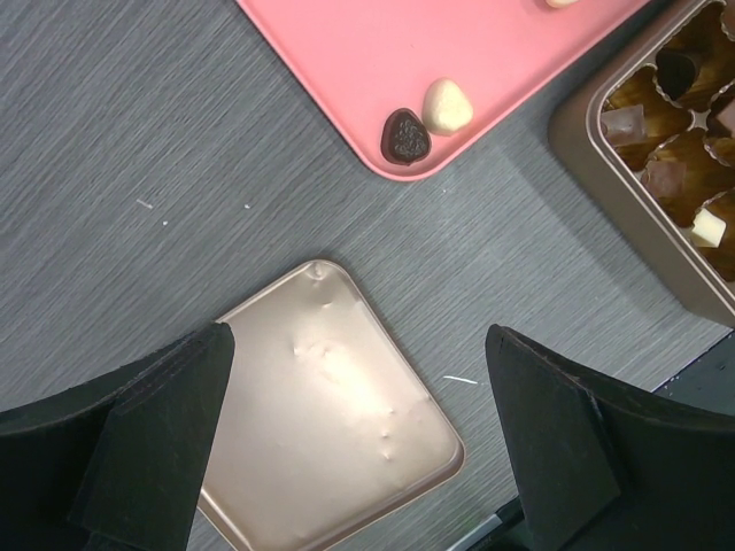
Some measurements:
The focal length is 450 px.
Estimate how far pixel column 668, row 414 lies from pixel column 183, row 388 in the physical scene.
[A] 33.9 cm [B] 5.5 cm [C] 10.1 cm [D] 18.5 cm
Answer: [C]
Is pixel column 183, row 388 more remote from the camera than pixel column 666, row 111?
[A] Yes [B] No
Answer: [B]
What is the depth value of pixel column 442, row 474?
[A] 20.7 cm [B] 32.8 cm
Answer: [B]
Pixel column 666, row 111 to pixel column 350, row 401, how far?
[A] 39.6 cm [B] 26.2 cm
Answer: [B]
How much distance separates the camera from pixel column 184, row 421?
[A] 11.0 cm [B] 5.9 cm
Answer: [A]
